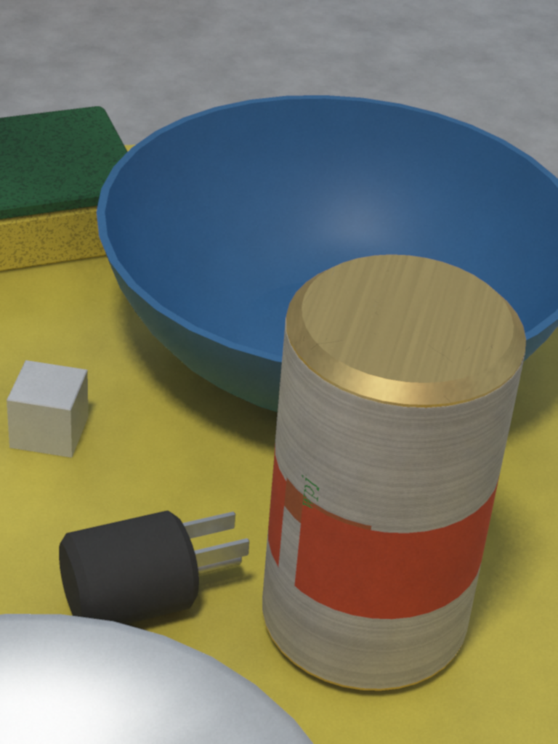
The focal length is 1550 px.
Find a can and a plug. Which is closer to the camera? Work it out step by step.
Can: at (386, 466), depth ≈ 41.3 cm
Plug: at (142, 565), depth ≈ 47.3 cm
Comparison: 41.3 < 47.3
Closer to the camera: can
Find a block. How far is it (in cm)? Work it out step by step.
Location: (48, 408)
Endpoints: (40, 452), (54, 365)
Apparent span = √((54 − 40)² + (452 − 365)²) = 88 px
Actual span ≈ 3.1 cm
Depth = focal length × actual span / apparent span = 1550 × 3.1 / 88 = 54.6 cm
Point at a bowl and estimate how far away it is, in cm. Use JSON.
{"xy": [309, 211], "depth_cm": 64.6}
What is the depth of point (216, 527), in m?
0.499
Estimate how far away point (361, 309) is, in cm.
42.2
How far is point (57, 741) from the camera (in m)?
0.446
